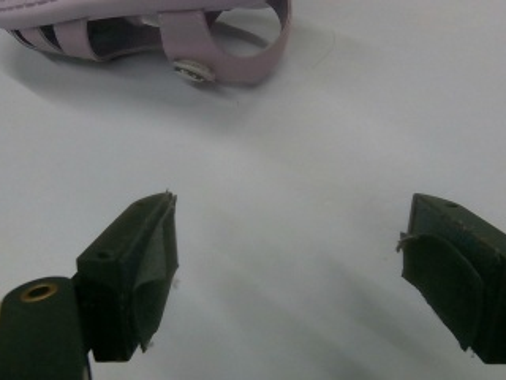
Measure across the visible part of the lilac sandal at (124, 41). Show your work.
True span: about 14.1 cm
Edge pixels: (21, 41), (285, 41)
Span in the image = 285 - 21 = 264 px
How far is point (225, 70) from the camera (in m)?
0.17
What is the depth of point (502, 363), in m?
0.07
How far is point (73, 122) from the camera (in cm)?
17.5
